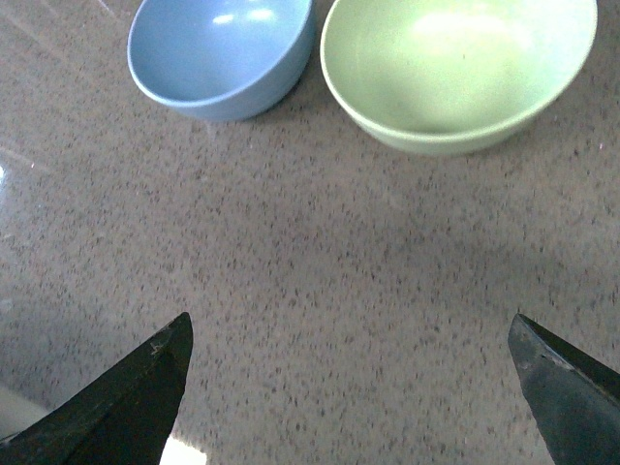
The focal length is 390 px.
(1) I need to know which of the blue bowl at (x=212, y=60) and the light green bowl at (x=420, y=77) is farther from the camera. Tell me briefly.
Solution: The blue bowl, by depth.
